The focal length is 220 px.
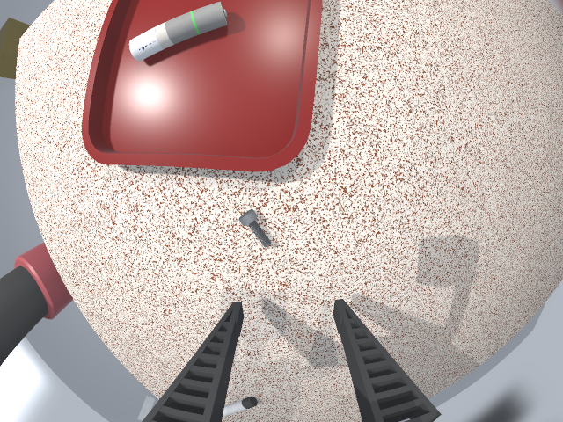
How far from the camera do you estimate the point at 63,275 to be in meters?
0.15

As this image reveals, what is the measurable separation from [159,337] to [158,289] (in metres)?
0.06

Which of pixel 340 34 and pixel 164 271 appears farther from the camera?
pixel 164 271

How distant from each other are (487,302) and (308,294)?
0.898ft

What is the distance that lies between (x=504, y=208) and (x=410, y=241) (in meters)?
0.15

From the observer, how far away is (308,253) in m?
0.16

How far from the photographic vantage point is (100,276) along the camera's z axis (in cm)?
15.5

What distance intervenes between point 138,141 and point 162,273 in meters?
0.10

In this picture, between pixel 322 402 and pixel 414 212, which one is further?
pixel 322 402

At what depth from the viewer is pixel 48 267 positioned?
0.15 metres

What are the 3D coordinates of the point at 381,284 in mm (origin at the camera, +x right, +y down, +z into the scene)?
(84, 62, 170)

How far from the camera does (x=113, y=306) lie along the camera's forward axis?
0.16 m

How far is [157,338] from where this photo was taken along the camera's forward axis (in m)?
0.17

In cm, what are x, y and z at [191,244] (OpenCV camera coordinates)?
(-6.5, 2.4, 15.1)

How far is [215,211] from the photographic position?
14.6 centimetres

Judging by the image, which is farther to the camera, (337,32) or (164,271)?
(164,271)

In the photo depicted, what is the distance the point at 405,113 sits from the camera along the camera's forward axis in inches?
5.31

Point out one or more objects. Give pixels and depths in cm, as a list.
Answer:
- battery (178,30): 9.6 cm
- marker (239,405): 19.6 cm
- tray (204,87): 12.2 cm
- bolt (254,226): 14.2 cm
